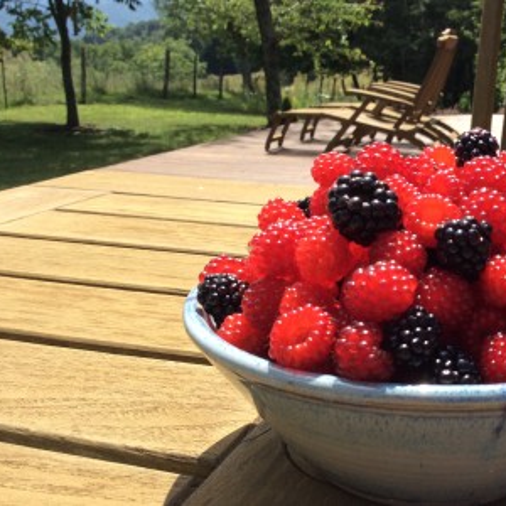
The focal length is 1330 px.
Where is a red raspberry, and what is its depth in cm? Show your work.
Pixel: (378, 292)
Opposite edges: (343, 302), (417, 280)
Apparent size = √((417 - 343)² + (302 - 280)²) = 77 px
Actual size ≈ 2.4 cm
Depth = focal length · actual size / apparent size = 1330 · 2.4 / 77 = 41.5 cm
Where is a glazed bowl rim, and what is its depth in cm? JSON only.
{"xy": [424, 393], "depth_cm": 37.8}
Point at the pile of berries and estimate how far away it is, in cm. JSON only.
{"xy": [434, 275], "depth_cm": 42.3}
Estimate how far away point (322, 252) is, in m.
0.42
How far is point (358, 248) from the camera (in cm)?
44.2
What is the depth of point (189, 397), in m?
0.52
